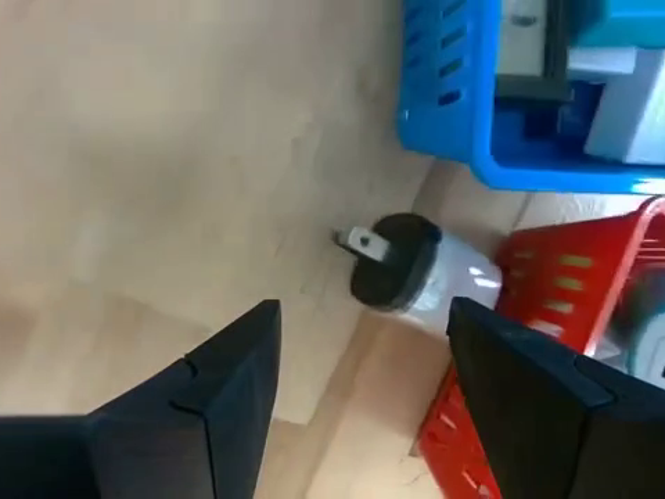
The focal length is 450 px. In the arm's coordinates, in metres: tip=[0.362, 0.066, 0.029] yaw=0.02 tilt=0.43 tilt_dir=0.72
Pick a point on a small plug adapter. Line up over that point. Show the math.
Small plug adapter: pixel (410, 272)
Going straight down, the gripper lands at: (323, 291)
Gap right in the picture ≈ 0.019 m
Gap up in the picture ≈ 0.009 m
Picture right, in the arm's axes = (cos(yaw), sin(yaw)) = (cos(0.02), sin(0.02)) = (1.000, 0.020)
Picture up, in the arm's axes = (-sin(yaw), cos(yaw)) = (-0.020, 1.000)
Move = gap right · picture right + gap up · picture up = 0.019 · (1.000, 0.020) + 0.009 · (-0.020, 1.000) = (0.019, 0.009) m
Goal = tip + move = (0.362, 0.066) + (0.019, 0.009) = (0.381, 0.075) m
Distance to move = √(0.019² + 0.009²) = 0.021 m
Lined up before the move (within 0.02 m)? 0.021 ≥ 0.02, so no
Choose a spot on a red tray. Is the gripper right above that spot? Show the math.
Red tray: pixel (542, 300)
Going straight down, the gripper lands at: (323, 291)
Gap right in the picture ≈ 0.062 m
Gap up in the picture ≈ 0.000 m
Picture right, in the arm's axes = (cos(yaw), sin(yaw)) = (cos(0.02), sin(0.02)) = (1.000, 0.020)
Picture up, in the arm's axes = (-sin(yaw), cos(yaw)) = (-0.020, 1.000)
Move = gap right · picture right + gap up · picture up = 0.062 · (1.000, 0.020) + 0.000 · (-0.020, 1.000) = (0.062, 0.001) m
Goal = tip + move = (0.362, 0.066) + (0.062, 0.001) = (0.424, 0.067) m
Distance to move = √(0.062² + 0.001²) = 0.062 m
Lined up (within 0.02 m)? 0.062 ≥ 0.02, so no
